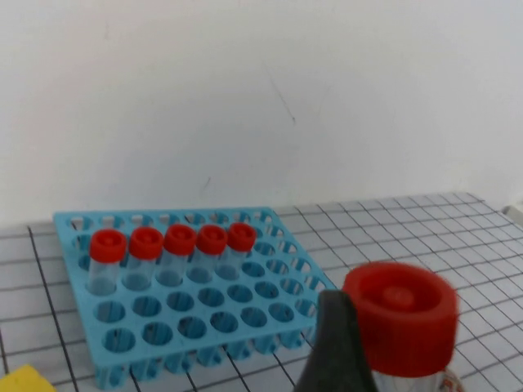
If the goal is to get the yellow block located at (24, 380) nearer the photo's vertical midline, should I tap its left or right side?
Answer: Left.
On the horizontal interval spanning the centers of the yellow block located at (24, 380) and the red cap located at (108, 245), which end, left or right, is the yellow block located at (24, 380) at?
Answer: Left.
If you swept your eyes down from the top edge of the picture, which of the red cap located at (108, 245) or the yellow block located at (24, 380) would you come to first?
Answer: The red cap.
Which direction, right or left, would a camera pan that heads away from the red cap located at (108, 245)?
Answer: Right.
